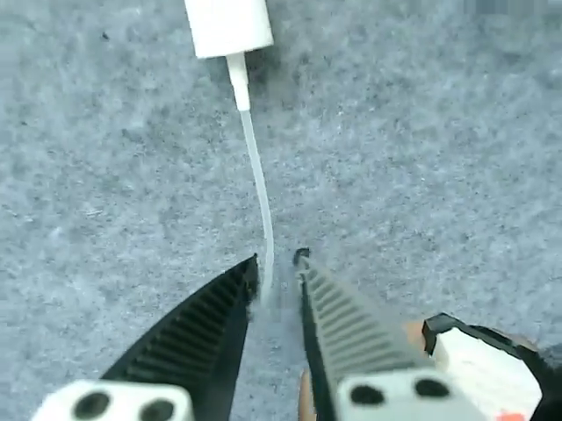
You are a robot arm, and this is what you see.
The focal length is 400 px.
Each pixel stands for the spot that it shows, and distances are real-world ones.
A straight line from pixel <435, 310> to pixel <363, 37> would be 0.121 m long.
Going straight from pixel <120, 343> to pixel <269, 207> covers 0.101 m.
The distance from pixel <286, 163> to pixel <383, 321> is 0.069 m.
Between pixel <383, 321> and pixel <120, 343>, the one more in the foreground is pixel <383, 321>.
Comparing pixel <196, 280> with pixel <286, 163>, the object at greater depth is pixel <196, 280>.
